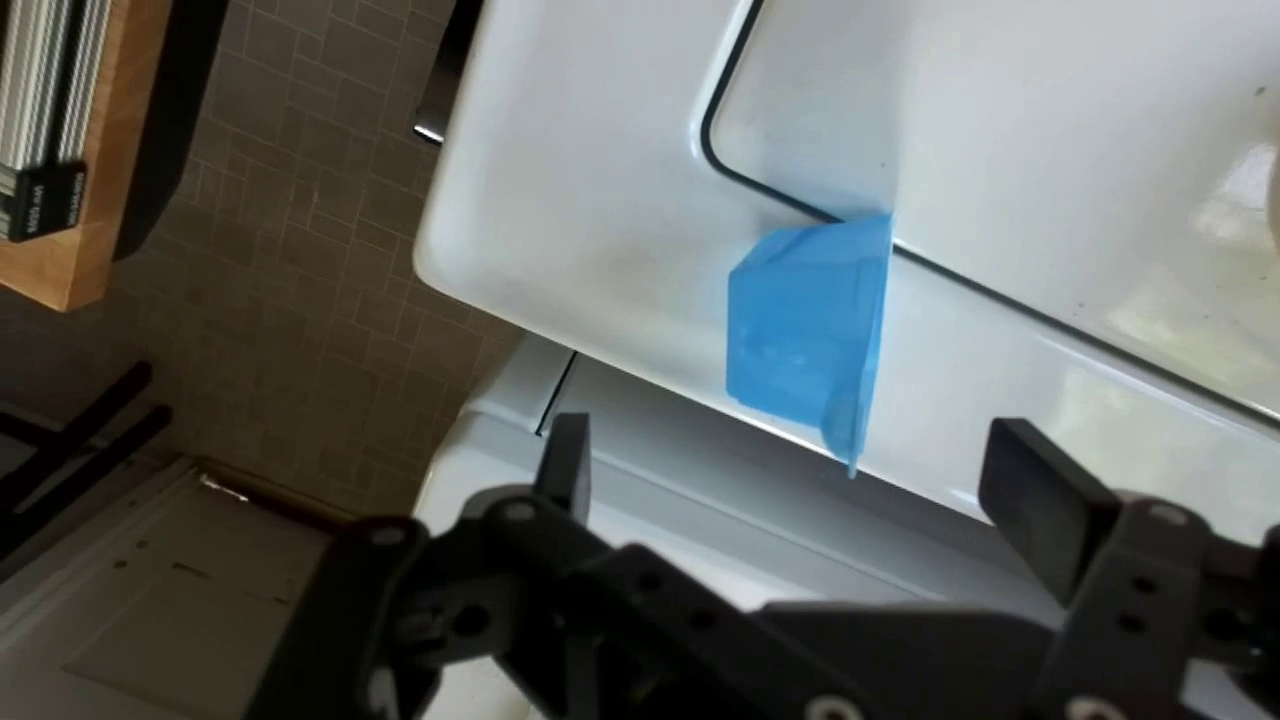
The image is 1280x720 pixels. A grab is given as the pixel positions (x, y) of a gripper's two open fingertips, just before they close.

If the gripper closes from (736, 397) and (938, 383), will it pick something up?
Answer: Yes

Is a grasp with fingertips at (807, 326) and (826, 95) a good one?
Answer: No

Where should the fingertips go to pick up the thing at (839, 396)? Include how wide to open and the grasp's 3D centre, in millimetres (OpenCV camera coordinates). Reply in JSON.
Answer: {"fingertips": [[783, 442], [929, 350]], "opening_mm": 49, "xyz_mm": [60, 10, 211]}

